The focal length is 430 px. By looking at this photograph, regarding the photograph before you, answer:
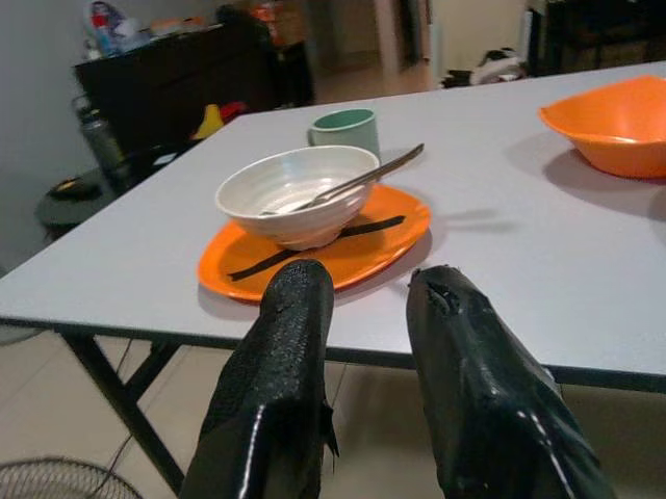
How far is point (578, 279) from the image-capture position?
32.9 centimetres

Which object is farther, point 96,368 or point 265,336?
point 96,368

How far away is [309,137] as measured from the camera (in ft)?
2.395

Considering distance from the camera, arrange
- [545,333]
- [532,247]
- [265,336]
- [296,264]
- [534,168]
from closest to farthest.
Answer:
1. [265,336]
2. [296,264]
3. [545,333]
4. [532,247]
5. [534,168]

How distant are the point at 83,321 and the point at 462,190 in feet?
1.380

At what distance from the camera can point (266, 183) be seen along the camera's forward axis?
46.0 centimetres

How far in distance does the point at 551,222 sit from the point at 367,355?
22.1 cm

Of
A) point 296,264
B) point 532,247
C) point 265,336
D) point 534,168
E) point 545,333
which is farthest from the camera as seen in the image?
point 534,168

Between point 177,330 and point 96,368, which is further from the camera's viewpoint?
point 96,368

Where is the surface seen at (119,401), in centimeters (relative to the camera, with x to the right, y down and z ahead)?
(-32.8, 23.1, 63.6)

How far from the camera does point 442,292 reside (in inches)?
3.20

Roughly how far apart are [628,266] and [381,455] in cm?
72.5

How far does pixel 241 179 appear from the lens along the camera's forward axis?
44.9 centimetres

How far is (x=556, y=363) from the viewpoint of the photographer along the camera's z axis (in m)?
0.272

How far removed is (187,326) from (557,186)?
39.6 cm

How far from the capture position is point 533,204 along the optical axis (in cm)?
42.7

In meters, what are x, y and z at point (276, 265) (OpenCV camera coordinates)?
(-0.058, 0.016, 0.410)

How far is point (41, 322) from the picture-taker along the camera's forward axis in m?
0.444

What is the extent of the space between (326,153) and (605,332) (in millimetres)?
310

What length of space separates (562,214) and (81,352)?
58.5cm

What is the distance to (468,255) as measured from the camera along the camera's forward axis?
1.245ft

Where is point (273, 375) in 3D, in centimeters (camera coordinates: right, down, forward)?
(-0.9, 1.8, 6.1)

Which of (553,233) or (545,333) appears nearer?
(545,333)
